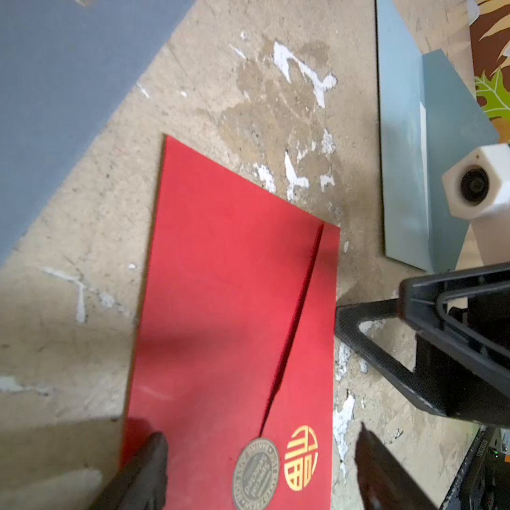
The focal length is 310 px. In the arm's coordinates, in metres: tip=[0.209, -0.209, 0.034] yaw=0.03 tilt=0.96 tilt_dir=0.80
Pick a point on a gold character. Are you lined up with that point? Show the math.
Gold character: at (300, 458)
Spot straight below the gripper: (216, 430)
Offset right in the image ≈ 0.048 m
Offset up in the image ≈ -0.022 m
Image right, in the arm's axes = (cos(yaw), sin(yaw)) = (cos(0.03), sin(0.03)) = (1.000, 0.030)
Image up, in the arm's axes = (-sin(yaw), cos(yaw)) = (-0.030, 1.000)
Move = offset right × image right + offset up × image up = 0.048 × (1.000, 0.030) + (-0.022) × (-0.030, 1.000) = (0.049, -0.021) m
Goal = tip + move = (0.209, -0.209) + (0.049, -0.021) = (0.258, -0.230) m
Distance to move = √(0.049² + (-0.021)²) = 0.053 m
Lined up (within 0.02 m)? 0.053 ≥ 0.02, so no
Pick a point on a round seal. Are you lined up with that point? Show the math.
Round seal: at (255, 477)
Spot straight below the gripper: (216, 430)
Offset right in the image ≈ 0.019 m
Offset up in the image ≈ -0.022 m
Image right, in the arm's axes = (cos(yaw), sin(yaw)) = (cos(0.03), sin(0.03)) = (1.000, 0.030)
Image up, in the arm's axes = (-sin(yaw), cos(yaw)) = (-0.030, 1.000)
Move = offset right × image right + offset up × image up = 0.019 × (1.000, 0.030) + (-0.022) × (-0.030, 1.000) = (0.020, -0.021) m
Goal = tip + move = (0.209, -0.209) + (0.020, -0.021) = (0.229, -0.230) m
Distance to move = √(0.020² + (-0.021)²) = 0.029 m
Lined up (within 0.02 m)? 0.029 ≥ 0.02, so no
